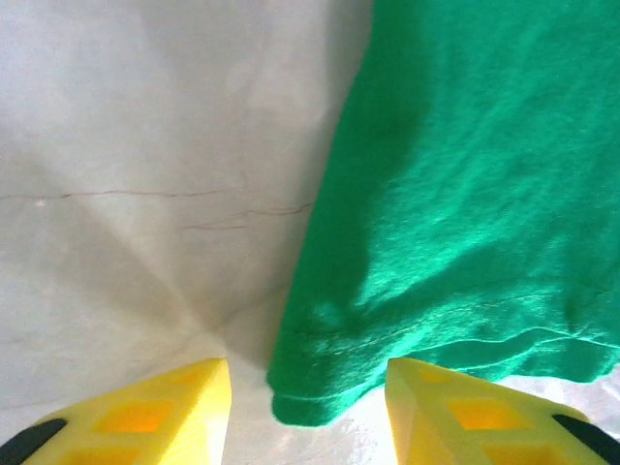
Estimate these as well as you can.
Report the green t-shirt at <325, 387>'s offset above or below the gripper's aim line in the end effector's frame. (in inches) Looks like 0.3 inches down.
distance left right from fingers to the green t-shirt at <325, 387> in inches? 0.2 inches right.
How far away does the green t-shirt at <325, 387> sit from the point where this was shot in inches? The depth is 4.0 inches.
